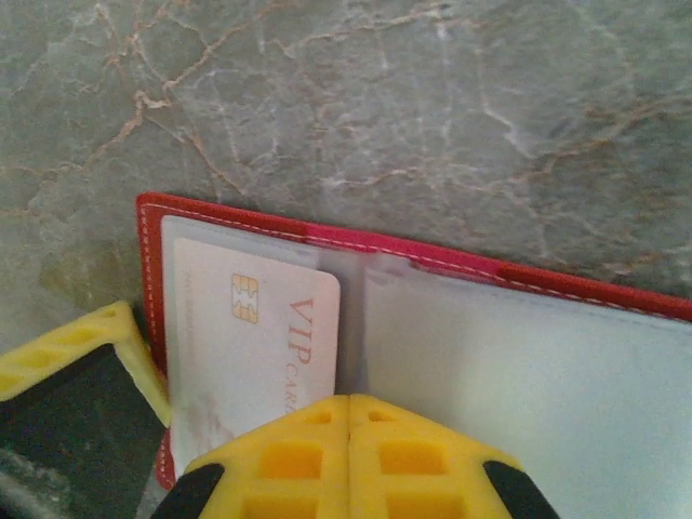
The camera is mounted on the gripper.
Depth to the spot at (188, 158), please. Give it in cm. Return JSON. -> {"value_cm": 11.5}
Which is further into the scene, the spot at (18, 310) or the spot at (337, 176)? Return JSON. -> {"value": "spot at (18, 310)"}
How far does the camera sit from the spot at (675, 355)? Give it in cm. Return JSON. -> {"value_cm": 6.8}
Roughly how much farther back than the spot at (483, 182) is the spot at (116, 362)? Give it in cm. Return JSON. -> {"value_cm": 2.8}
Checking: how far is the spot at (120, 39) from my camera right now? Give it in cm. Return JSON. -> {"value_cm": 11.8}
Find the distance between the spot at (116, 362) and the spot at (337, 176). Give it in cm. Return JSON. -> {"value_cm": 7.4}
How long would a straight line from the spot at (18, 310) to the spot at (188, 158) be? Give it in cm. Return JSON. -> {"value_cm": 13.2}
